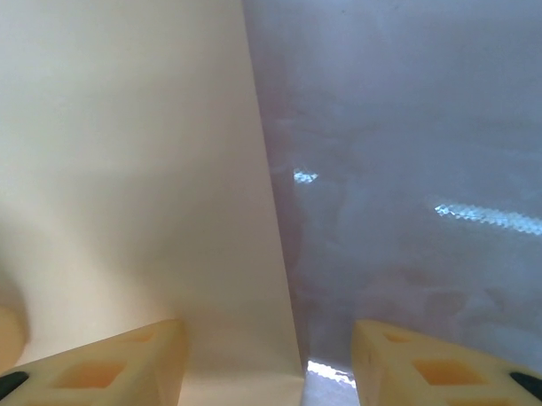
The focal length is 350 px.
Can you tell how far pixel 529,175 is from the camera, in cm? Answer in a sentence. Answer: The distance between the camera and pixel 529,175 comes out to 8 centimeters.
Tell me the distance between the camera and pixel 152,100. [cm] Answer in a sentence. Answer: From the lens, pixel 152,100 is about 9 centimeters away.
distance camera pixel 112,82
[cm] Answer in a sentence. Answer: In camera coordinates, pixel 112,82 has a depth of 10 centimeters.
